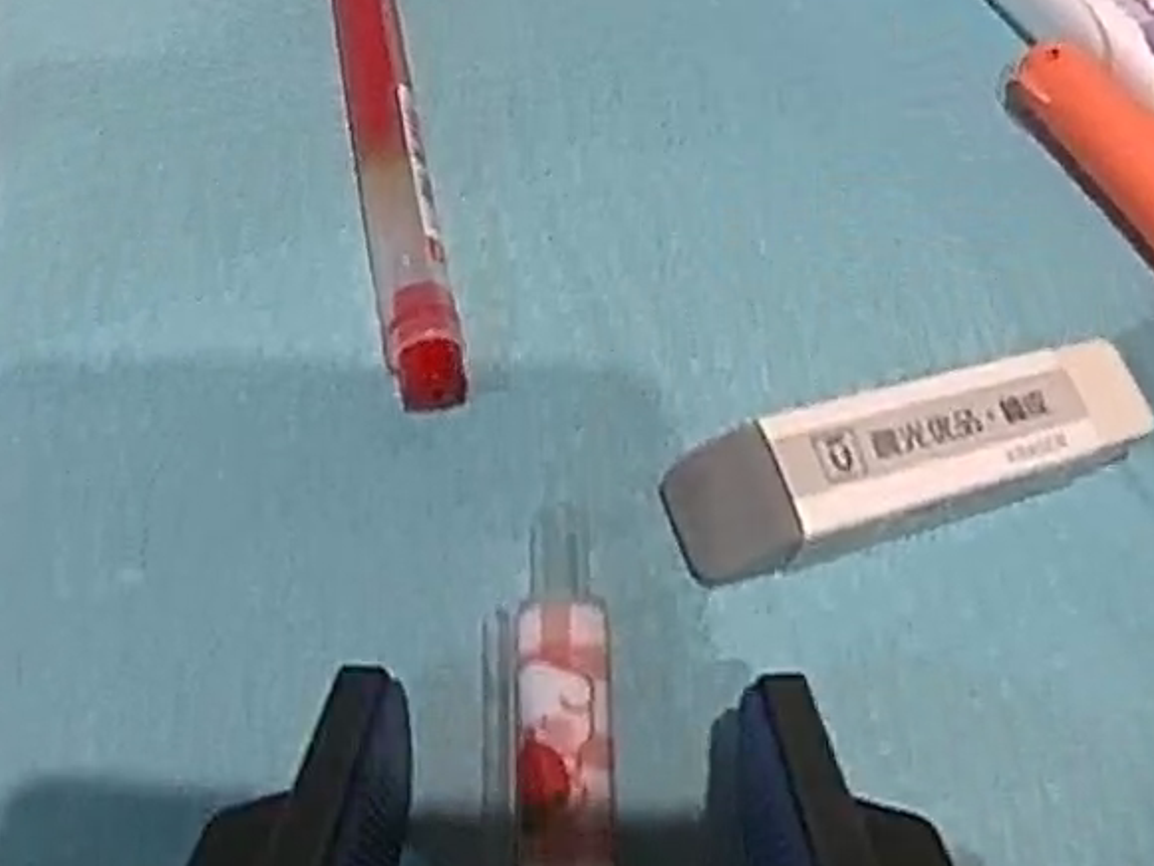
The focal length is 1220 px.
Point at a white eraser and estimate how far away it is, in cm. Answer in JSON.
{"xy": [914, 457], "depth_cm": 14.0}
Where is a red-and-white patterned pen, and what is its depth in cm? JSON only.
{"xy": [567, 795], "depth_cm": 11.8}
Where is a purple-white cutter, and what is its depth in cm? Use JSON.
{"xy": [1083, 0], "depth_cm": 18.5}
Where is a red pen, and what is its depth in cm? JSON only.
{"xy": [388, 100], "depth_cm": 16.7}
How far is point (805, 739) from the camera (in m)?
0.105
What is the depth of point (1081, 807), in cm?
12.9
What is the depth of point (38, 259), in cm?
15.2
